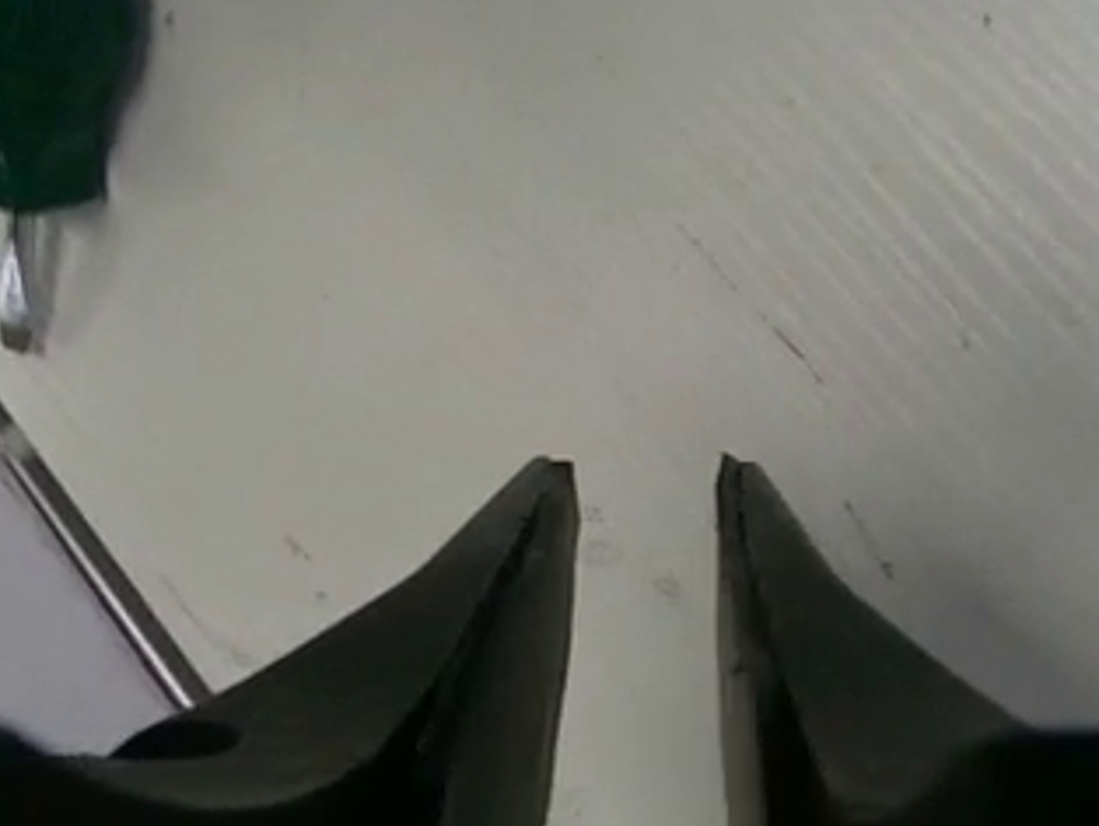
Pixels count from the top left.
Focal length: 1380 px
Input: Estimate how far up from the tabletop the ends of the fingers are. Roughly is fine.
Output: 9 centimetres
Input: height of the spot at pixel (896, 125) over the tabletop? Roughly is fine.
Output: 0 centimetres
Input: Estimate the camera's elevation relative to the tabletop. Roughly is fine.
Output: 22 centimetres
